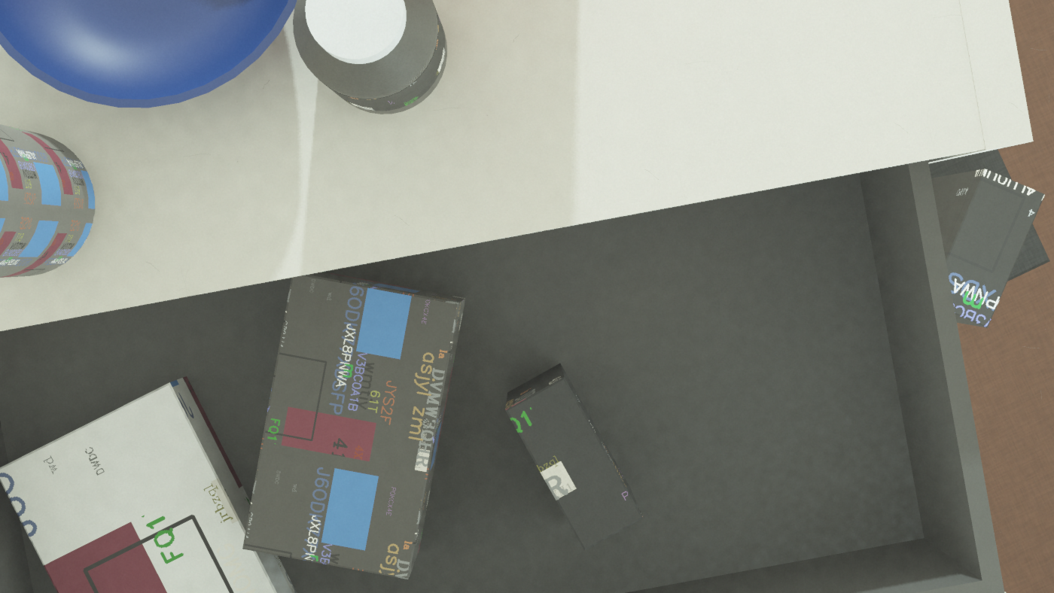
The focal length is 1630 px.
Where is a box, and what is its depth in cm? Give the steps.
Location: (354, 423)
Edges: (327, 563), (379, 282)
Size in pixels = sqrt((379 - 327)^2 + (563 - 282)^2) = 286 px
True size: about 11.9 cm
Depth = focal length * true size / size in pixels = 1630 * 11.9 / 286 = 67.8 cm
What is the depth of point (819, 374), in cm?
74.2
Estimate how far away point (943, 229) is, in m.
1.039
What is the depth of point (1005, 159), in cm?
187.3
